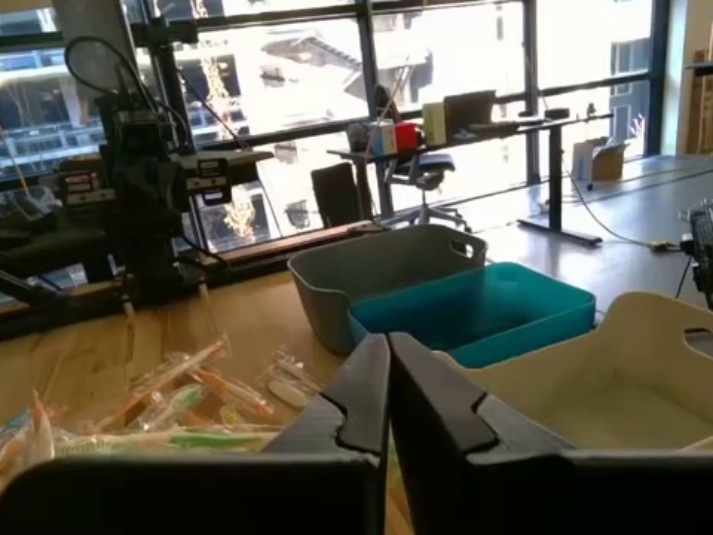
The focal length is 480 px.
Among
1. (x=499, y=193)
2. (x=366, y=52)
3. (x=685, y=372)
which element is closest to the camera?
(x=685, y=372)

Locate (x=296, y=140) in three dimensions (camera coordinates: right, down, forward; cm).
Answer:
(-45.1, -94.8, 359.2)

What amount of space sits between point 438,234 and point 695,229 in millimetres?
1609

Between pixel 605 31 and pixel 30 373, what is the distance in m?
4.988

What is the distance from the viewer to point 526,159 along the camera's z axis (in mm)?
3954

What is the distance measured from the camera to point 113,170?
0.526 meters

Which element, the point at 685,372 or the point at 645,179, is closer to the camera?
the point at 685,372

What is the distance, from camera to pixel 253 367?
49.2 centimetres

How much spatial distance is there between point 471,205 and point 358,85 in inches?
50.18

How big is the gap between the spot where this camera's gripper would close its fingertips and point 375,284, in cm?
50.3

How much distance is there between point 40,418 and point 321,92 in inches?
137.92

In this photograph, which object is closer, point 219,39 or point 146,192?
point 146,192

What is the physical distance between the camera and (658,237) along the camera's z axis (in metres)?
2.875

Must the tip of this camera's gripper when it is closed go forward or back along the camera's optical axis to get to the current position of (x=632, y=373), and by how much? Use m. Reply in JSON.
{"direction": "forward", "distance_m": 0.260}

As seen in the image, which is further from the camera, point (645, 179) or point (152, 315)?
point (645, 179)

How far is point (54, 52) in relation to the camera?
306.9 cm

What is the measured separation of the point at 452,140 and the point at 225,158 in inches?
82.05

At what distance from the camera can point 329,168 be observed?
3495 millimetres

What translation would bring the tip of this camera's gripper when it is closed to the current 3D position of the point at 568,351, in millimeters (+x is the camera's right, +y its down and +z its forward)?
(146, 43, 244)

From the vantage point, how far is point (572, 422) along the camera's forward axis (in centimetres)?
34.8

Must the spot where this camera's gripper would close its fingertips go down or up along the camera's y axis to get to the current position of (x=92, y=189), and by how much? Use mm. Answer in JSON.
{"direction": "up", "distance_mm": 104}

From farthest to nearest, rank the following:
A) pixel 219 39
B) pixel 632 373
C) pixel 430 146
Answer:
pixel 219 39 → pixel 430 146 → pixel 632 373

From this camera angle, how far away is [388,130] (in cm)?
237.5

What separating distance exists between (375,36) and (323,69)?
1.488 feet

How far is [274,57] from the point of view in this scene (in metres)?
3.420

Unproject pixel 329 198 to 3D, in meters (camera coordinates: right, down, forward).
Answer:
(-0.204, -0.508, 3.550)

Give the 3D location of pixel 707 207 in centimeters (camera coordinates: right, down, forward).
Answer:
(130.6, -22.4, 179.9)
